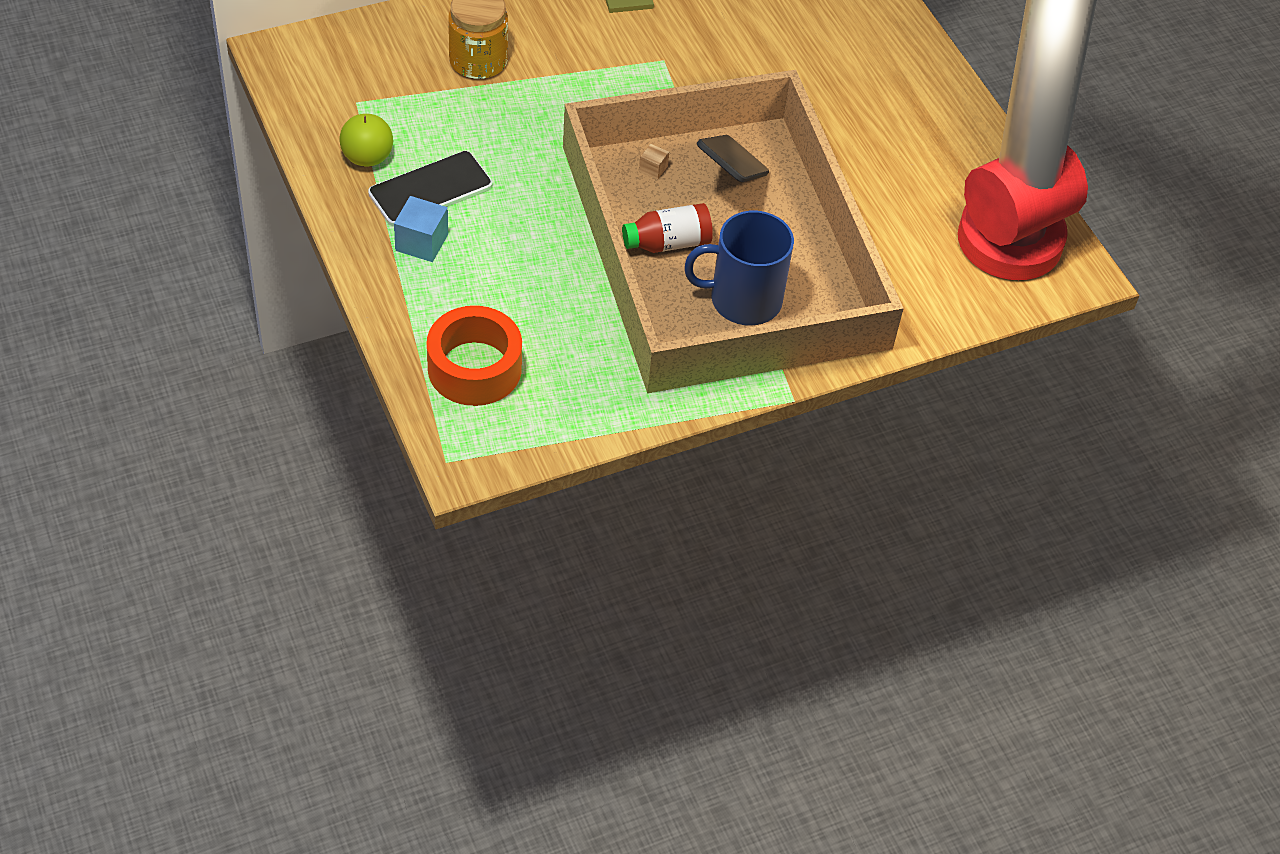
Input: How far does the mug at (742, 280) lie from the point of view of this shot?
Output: approximately 7.4 feet
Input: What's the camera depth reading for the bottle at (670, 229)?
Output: approximately 7.7 feet
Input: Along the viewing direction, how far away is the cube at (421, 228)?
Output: approximately 7.6 feet
